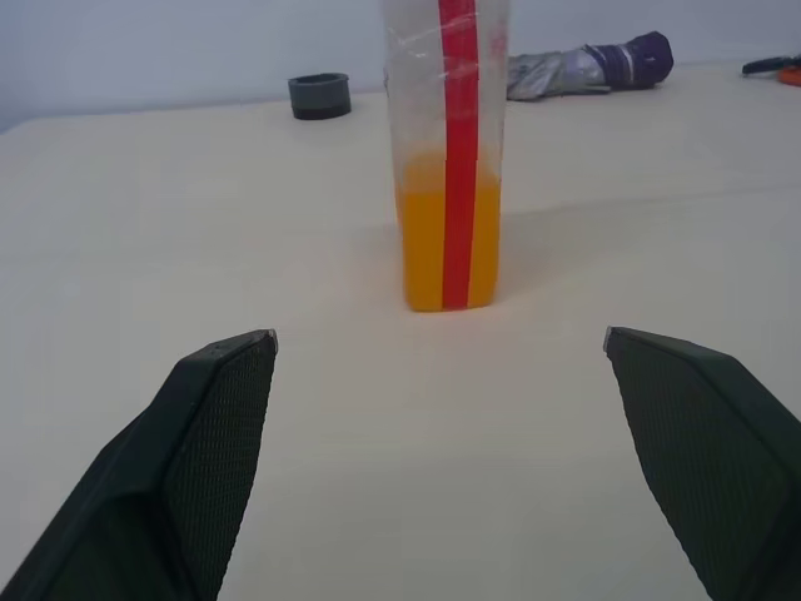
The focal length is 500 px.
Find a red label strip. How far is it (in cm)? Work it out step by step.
Position in the image: (459, 109)
Opposite edges: (446, 154), (477, 154)
Size in the image = 477 − 446 = 31 px
Actual size ≈ 1.2 cm
Distance = focal length × actual size / size in the image = 500 × 1.2 / 31 = 19.4 cm
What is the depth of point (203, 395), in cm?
6.9
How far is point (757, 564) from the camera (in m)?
0.061
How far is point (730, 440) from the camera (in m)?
0.066
